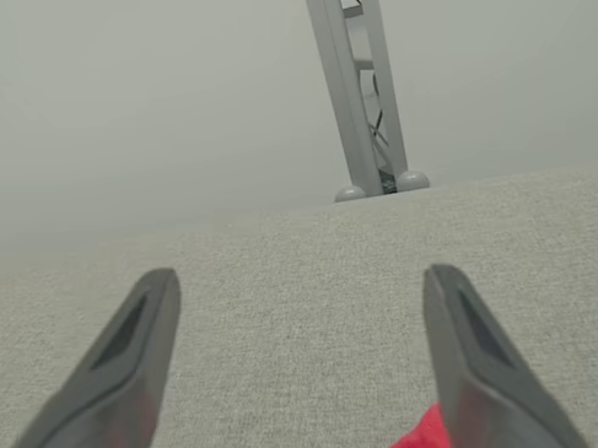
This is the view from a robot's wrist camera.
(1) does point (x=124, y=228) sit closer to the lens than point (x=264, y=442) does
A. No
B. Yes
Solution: A. No
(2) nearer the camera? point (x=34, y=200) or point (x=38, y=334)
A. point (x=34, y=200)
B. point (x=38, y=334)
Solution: B. point (x=38, y=334)
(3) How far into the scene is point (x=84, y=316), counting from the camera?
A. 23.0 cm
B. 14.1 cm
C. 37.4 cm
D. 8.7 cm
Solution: C. 37.4 cm
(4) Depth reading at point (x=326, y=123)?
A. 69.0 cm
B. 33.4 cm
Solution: A. 69.0 cm
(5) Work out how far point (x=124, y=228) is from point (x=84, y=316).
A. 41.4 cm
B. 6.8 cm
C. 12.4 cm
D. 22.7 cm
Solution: A. 41.4 cm
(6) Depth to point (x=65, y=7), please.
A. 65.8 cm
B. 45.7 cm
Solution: A. 65.8 cm
